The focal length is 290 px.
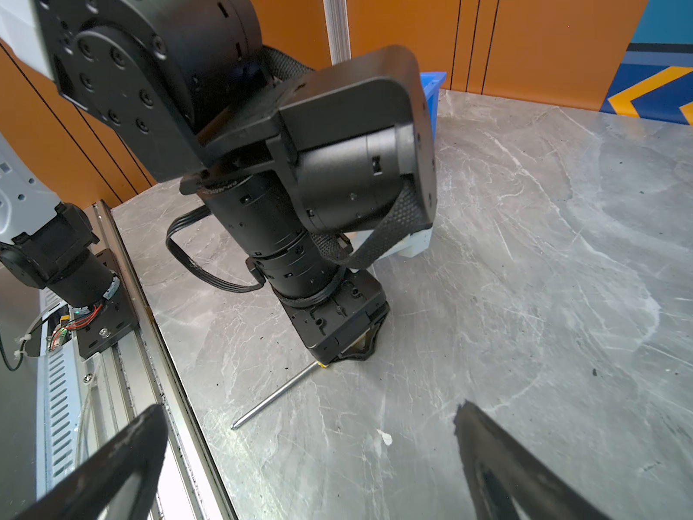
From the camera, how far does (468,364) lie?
0.28 m

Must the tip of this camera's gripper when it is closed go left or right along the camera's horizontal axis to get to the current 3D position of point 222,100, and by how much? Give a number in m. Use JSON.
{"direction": "left", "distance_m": 0.048}

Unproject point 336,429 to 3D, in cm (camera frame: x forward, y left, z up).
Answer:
(25.5, 1.0, -13.6)

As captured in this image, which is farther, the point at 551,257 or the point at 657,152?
the point at 657,152

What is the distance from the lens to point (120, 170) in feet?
1.93

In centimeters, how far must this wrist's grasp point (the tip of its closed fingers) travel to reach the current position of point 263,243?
10.5

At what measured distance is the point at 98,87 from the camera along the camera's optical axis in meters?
0.11

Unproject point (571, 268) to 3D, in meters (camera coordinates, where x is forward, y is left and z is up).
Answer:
(0.333, -0.229, -0.008)

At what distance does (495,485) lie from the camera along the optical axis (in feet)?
0.28

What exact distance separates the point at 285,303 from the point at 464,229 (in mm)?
265

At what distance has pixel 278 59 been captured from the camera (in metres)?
0.16

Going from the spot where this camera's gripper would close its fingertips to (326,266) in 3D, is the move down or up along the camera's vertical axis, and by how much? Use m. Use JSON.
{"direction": "up", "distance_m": 0.043}

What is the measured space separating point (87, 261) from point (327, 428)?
0.36 meters

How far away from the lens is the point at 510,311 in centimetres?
30.9

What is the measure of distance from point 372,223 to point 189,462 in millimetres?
263

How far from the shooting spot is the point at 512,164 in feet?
1.51

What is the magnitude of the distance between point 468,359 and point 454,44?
0.65 metres

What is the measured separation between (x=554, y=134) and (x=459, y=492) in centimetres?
49.7

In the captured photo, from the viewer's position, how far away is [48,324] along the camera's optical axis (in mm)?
367

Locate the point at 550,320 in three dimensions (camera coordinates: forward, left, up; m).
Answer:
(0.299, -0.187, -0.052)

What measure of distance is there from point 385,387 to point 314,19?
2.890 feet

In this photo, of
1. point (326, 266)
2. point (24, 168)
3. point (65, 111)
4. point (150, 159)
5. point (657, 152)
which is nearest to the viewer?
point (150, 159)

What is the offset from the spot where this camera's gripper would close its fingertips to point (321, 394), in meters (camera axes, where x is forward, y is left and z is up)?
(0.180, 0.013, -0.069)

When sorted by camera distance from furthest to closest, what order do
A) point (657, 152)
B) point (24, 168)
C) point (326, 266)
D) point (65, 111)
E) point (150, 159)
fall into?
1. point (65, 111)
2. point (657, 152)
3. point (24, 168)
4. point (326, 266)
5. point (150, 159)

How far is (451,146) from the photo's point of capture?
519mm

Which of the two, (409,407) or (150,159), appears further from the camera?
(409,407)

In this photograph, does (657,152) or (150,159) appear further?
(657,152)
